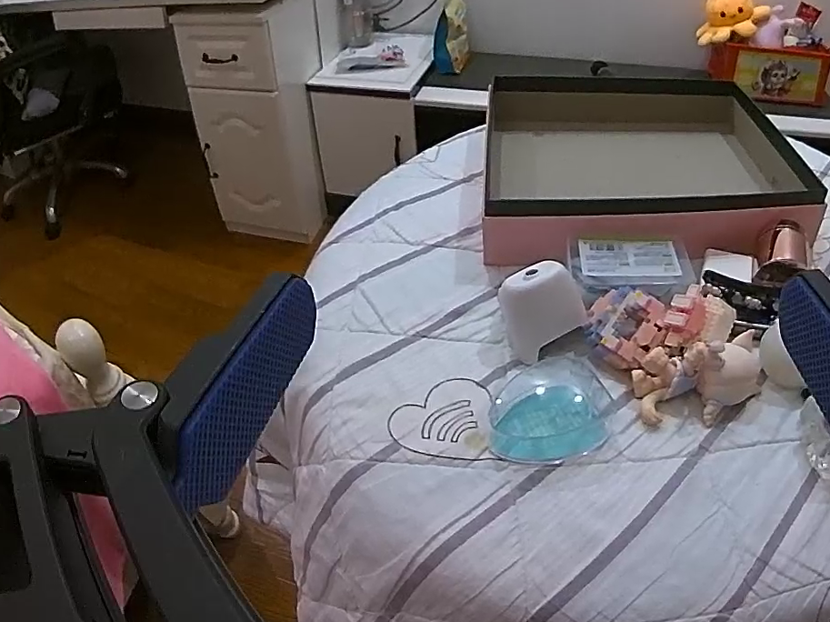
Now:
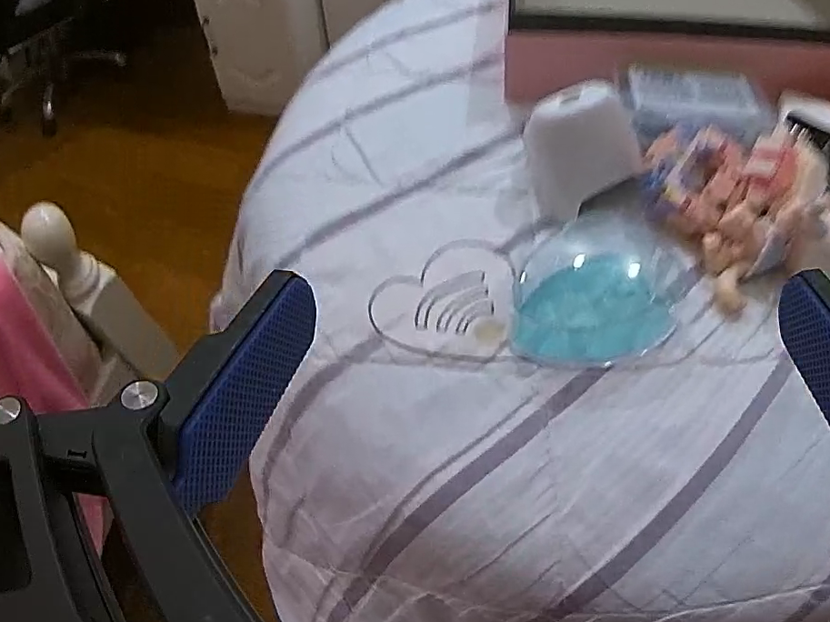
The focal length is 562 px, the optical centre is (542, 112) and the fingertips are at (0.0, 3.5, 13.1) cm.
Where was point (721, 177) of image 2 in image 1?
[645, 327]
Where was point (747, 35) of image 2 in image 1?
[680, 204]
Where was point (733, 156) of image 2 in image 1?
[655, 311]
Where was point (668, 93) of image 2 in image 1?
[609, 260]
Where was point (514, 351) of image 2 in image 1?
[492, 453]
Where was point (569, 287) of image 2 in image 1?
[532, 409]
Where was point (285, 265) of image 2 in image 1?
[321, 392]
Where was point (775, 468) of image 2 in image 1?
[680, 532]
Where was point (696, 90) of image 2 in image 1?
[632, 257]
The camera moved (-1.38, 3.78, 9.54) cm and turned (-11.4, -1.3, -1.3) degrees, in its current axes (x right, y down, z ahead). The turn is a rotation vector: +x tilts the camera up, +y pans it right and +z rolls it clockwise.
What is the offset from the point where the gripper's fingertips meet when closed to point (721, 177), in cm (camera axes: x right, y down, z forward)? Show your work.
In image 1: (645, 327)
Lens distortion: small
Corrected for the turn = (645, 327) rotated by (11.4, 1.3, 1.3) degrees = (649, 209)
Parallax in x = 649 - 721 = -72 px
Pixels from centre = 649 - 542 = 107 px
Depth = (focal length * move right - pixels from centre * move ahead) / parallax = (562 * (-1.38) - 107 * 9.54) / (-72) = (-775.56 - 1020.78) / (-72) = -1796.34 / (-72) = 24.9 cm
Right of the camera: about 8.3 cm
Down from the camera: about 3.0 cm
From the fingertips = (right, down, depth) - fingertips = (8.3, 3.0, 24.9) - (0.0, 3.5, 13.1) = (8.3, -0.5, 11.8) cm
Would closing now pinch that exact spot? no
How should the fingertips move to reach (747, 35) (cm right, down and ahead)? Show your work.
In image 1: (680, 204)
Lens distortion: too large to triangulate
Estimated depth: about 31.7 cm
Right of the camera: about 12.2 cm
Down from the camera: about -4.6 cm
From the fingertips = (right, down, depth) - fingertips = (12.2, -4.6, 31.7) - (0.0, 3.5, 13.1) = (12.2, -8.1, 18.6) cm
Would closing now pinch that exact spot? no
